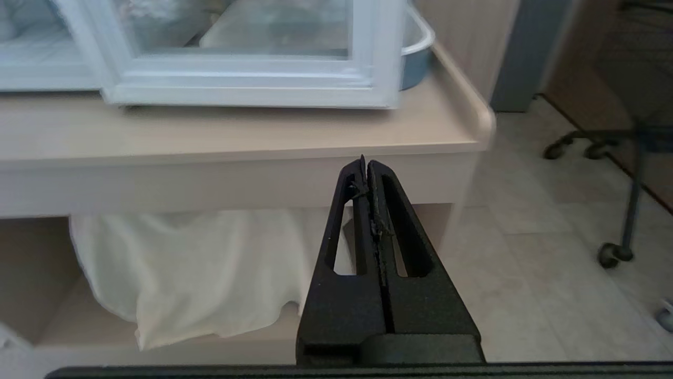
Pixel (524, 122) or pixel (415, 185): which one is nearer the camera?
Of pixel (524, 122) and pixel (415, 185), the lower depth value goes to pixel (415, 185).
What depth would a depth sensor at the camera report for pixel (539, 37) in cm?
Along the camera's viewing axis, pixel (539, 37) is 184.1 cm out.
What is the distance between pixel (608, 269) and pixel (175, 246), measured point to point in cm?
The direct distance between pixel (608, 269) and pixel (175, 246) works out to 146.1 cm.
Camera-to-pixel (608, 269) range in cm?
Relative to the camera, pixel (608, 269) sits at a depth of 124.8 cm.
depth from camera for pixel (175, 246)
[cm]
The camera sees pixel (175, 246) at a depth of 63.6 cm.
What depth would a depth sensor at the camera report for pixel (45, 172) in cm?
Pixel (45, 172) is at a depth of 39.0 cm.
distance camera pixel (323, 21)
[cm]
From the lens, pixel (323, 21) is about 38.9 cm away.
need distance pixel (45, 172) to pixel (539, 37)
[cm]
In the real scene, pixel (45, 172) and pixel (539, 37) are separated by 220.3 cm, point to point.
